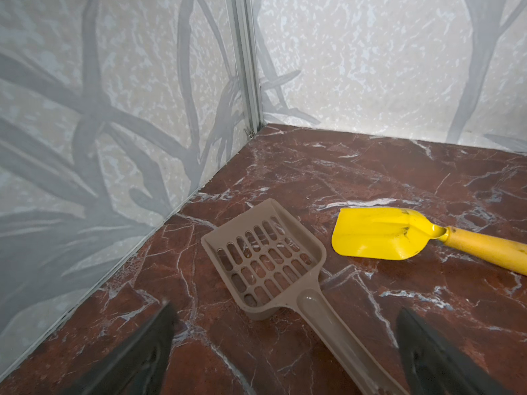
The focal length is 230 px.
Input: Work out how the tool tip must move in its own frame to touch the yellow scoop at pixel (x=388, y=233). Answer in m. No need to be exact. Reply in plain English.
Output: Measured from the fingertips in the gripper frame, the yellow scoop at pixel (x=388, y=233) lies 0.10 m to the right, 0.04 m down and 0.11 m forward.
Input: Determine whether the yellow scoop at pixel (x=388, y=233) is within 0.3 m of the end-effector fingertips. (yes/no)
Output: Yes
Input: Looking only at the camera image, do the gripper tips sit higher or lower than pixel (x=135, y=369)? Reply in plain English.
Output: In the camera image, the gripper tips appear higher than pixel (x=135, y=369).
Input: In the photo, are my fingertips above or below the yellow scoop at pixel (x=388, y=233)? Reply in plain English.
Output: In the photo, the fingertips are below the yellow scoop at pixel (x=388, y=233).
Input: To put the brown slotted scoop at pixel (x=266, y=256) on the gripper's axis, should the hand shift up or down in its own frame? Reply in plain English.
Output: To aim directly at the brown slotted scoop at pixel (x=266, y=256), the end effector must shift, in its own frame, down.
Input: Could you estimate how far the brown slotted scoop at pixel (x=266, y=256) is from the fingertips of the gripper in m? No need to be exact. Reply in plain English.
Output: The brown slotted scoop at pixel (x=266, y=256) sits 0.14 m from the gripper's fingertips.
